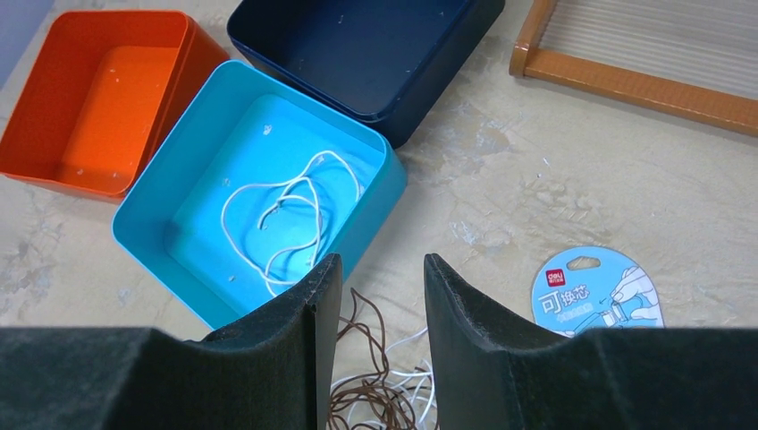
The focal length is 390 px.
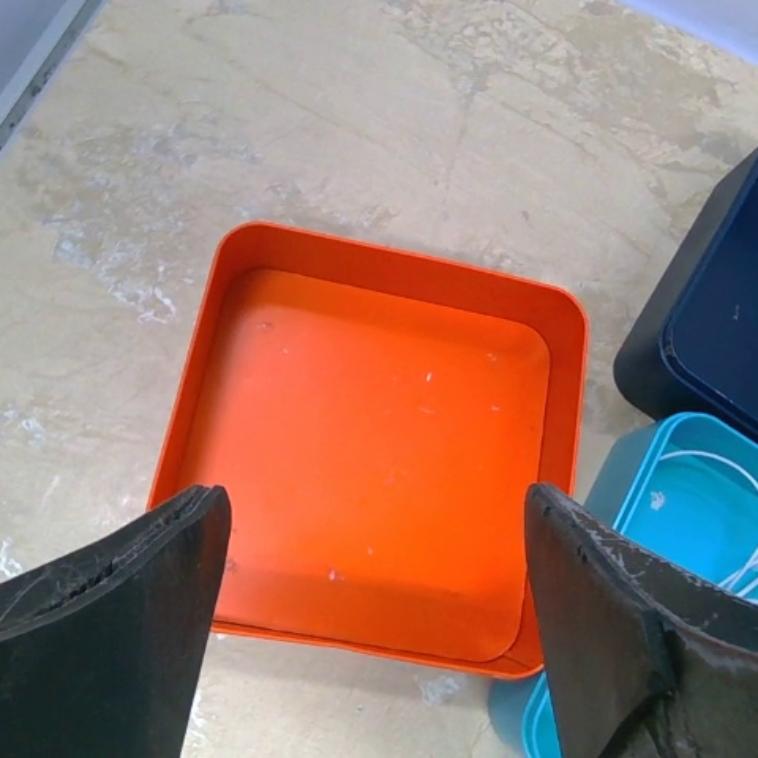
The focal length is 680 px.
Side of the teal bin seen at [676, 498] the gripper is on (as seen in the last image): left
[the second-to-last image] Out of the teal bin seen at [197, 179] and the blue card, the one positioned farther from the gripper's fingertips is the teal bin.
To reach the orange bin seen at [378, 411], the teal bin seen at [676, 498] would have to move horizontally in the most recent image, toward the left.
